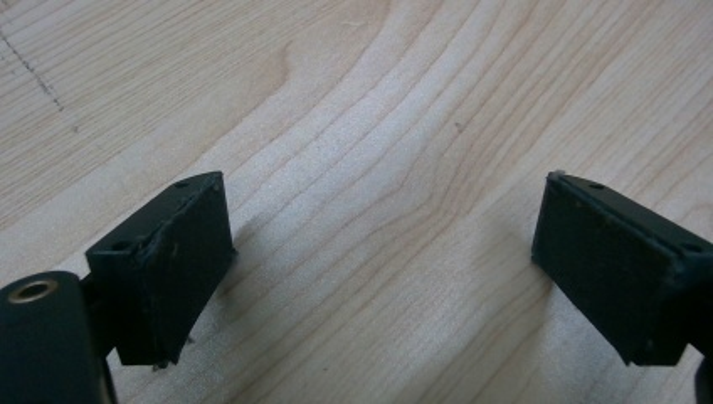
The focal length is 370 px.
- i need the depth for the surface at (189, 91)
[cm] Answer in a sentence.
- From the lens, the surface at (189, 91) is about 13.0 cm away.
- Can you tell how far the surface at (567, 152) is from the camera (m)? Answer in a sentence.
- From the viewpoint of this photo, the surface at (567, 152) is 0.118 m away.
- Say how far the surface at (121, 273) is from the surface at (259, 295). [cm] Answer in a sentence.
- A straight line from the surface at (121, 273) to the surface at (259, 295) would be 5.0 cm long.
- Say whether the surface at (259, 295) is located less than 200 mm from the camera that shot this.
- yes
